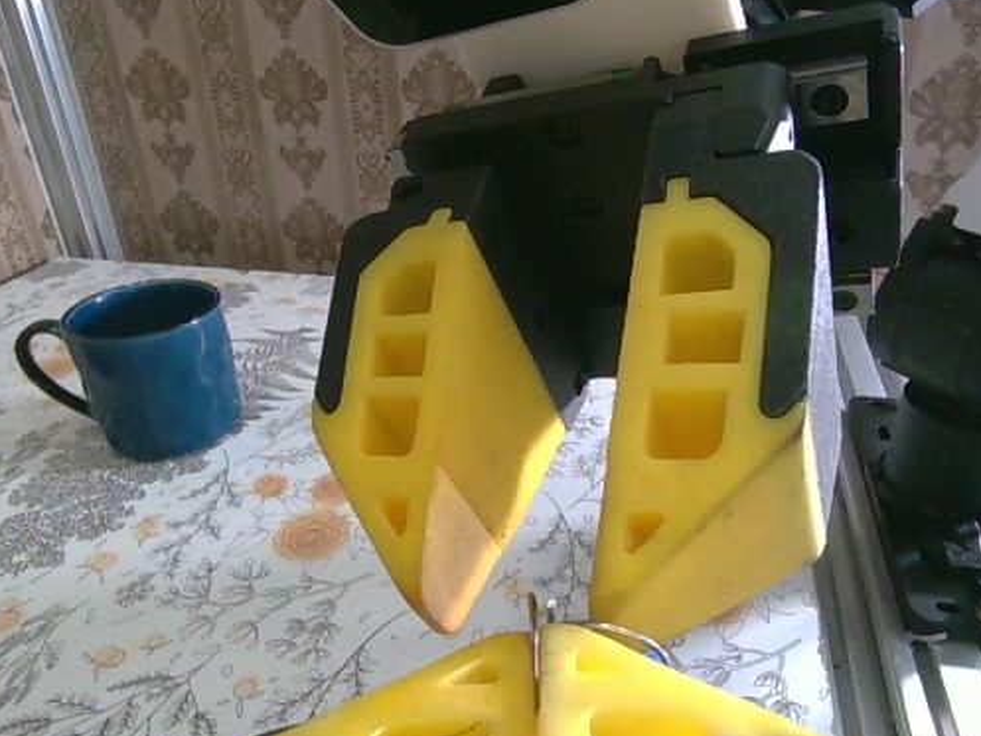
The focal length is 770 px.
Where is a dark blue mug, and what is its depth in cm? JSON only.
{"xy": [150, 346], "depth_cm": 42.1}
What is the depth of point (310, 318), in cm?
64.4
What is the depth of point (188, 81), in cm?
72.1
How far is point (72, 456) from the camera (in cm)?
47.0
